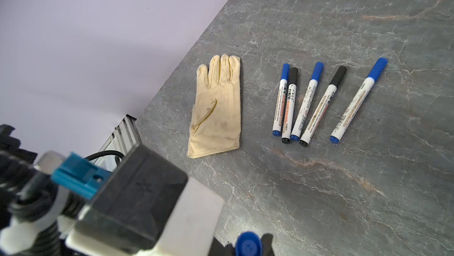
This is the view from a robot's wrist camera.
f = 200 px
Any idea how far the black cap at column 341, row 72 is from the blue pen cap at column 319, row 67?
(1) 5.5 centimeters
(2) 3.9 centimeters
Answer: 2
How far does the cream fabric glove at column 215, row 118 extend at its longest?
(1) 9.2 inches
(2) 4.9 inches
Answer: 1
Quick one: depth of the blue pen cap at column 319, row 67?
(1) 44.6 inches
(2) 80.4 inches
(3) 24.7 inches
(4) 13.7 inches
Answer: 4
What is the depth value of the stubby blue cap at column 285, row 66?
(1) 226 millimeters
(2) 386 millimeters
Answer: 2
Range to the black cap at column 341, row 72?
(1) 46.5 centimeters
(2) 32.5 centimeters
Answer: 2
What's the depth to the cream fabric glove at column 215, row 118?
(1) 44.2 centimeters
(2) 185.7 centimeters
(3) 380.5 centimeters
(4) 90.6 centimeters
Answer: 1
